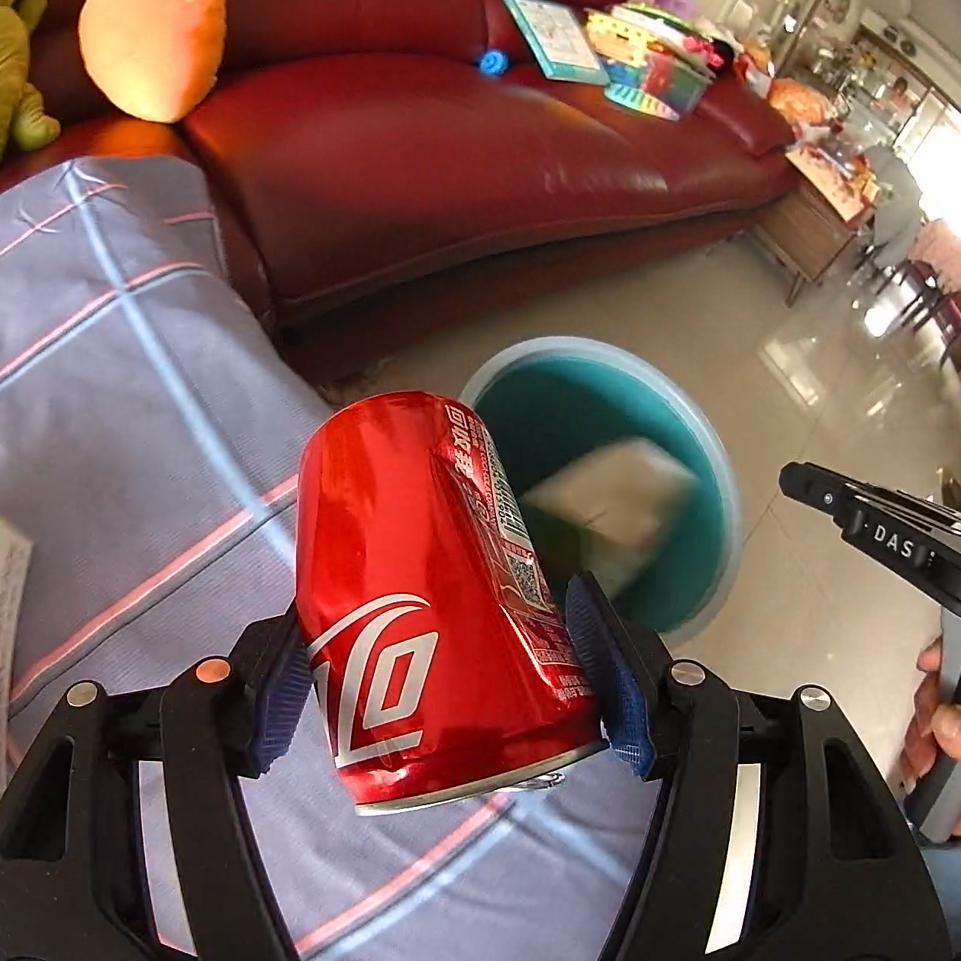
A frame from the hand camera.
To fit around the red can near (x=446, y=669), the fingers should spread 2.0 inches.
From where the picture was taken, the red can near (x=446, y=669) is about 3.0 inches away.
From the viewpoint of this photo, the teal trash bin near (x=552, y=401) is 15.7 inches away.
